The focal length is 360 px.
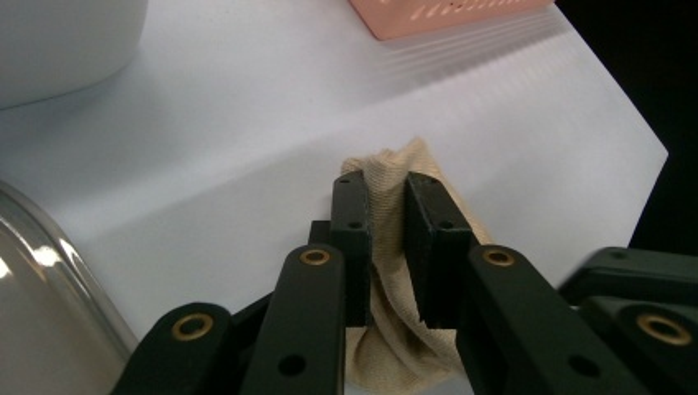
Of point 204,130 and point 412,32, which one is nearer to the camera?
point 204,130

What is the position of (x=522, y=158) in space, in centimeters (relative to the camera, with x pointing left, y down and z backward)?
(-10.8, -2.4, -22.2)

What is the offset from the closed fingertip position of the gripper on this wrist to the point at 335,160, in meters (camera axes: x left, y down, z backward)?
(0.015, -0.023, -0.035)

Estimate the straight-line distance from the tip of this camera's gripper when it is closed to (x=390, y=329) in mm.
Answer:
34

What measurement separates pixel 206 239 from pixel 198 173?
23 mm

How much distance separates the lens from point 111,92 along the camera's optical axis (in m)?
0.114

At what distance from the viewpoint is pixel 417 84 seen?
0.197 metres

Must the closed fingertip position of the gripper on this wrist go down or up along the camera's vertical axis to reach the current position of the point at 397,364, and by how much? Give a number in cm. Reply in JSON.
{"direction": "down", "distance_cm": 4.3}

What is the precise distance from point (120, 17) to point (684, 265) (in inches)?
6.77

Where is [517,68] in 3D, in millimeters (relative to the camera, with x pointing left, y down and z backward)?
(-127, -97, -267)

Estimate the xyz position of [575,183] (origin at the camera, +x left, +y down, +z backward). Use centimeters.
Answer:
(-15.5, -1.0, -24.3)

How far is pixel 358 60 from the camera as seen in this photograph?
0.594ft

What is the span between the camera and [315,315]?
5.6 cm

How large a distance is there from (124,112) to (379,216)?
0.289ft

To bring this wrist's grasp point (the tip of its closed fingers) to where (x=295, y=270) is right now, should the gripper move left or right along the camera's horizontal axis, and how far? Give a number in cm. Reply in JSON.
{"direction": "left", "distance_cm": 2.0}

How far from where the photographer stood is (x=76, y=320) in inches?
3.32

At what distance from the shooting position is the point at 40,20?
0.079 metres

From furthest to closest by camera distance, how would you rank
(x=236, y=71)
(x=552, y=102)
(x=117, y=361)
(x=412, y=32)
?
1. (x=552, y=102)
2. (x=412, y=32)
3. (x=236, y=71)
4. (x=117, y=361)

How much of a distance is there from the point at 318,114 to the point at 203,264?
79 mm

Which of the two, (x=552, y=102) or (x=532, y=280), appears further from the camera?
(x=552, y=102)

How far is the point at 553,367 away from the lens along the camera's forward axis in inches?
1.73

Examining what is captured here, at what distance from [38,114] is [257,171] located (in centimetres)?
6.4

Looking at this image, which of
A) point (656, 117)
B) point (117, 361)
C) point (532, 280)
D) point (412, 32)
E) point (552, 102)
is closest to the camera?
point (532, 280)

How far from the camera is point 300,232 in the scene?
12.8 cm

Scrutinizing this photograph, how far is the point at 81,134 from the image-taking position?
10.5 centimetres

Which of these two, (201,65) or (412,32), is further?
(412,32)

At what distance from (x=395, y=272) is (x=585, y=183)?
214 millimetres
